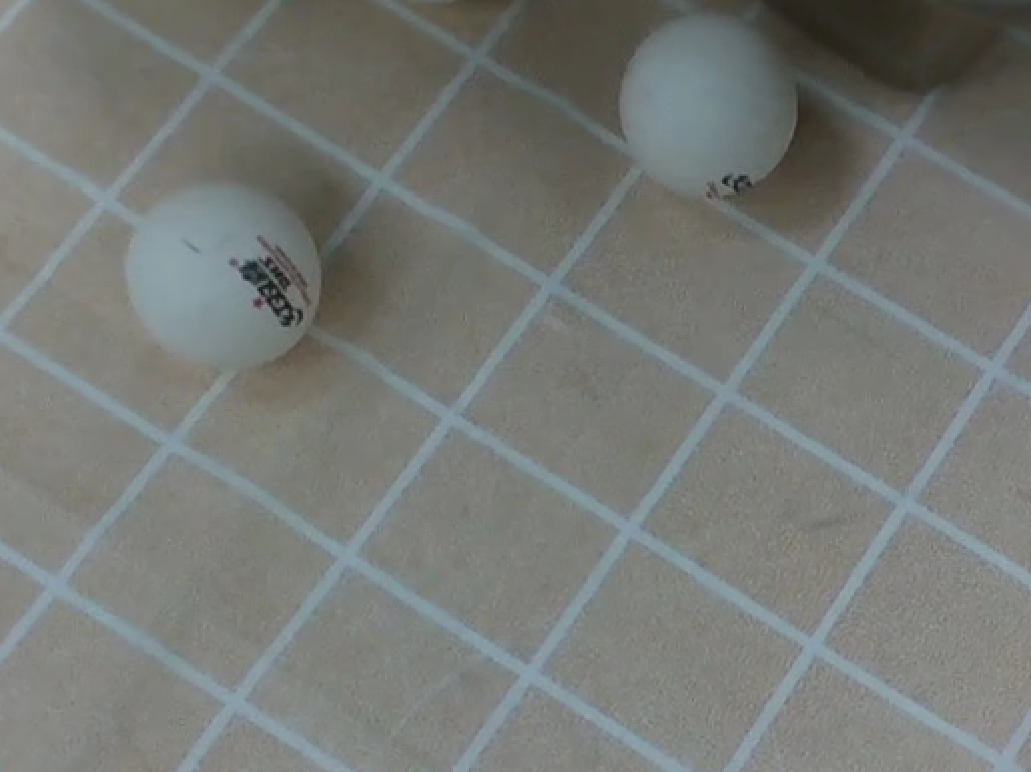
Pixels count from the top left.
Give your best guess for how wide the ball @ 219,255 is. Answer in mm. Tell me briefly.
To fit around the ball @ 219,255, the fingers should spread 39 mm.
